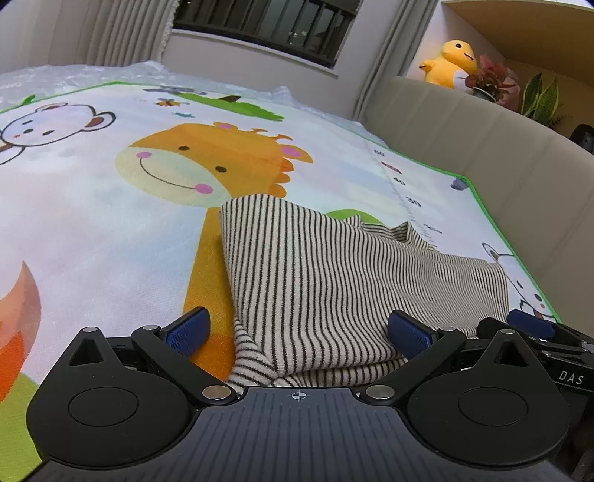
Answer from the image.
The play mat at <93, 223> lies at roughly 6.4 inches from the camera.
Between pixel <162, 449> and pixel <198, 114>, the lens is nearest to pixel <162, 449>.
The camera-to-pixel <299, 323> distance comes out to 5.1 inches.
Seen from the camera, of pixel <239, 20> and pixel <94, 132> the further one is pixel <239, 20>.
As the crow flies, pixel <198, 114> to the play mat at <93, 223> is 14.6 inches.
